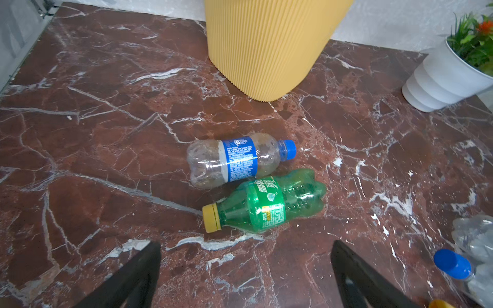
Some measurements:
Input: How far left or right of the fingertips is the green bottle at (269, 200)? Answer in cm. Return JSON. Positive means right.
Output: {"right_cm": 3.0}
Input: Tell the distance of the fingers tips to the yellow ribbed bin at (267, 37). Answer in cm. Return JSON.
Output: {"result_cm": 25.0}
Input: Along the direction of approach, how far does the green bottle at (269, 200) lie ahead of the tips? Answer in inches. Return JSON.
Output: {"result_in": 3.8}
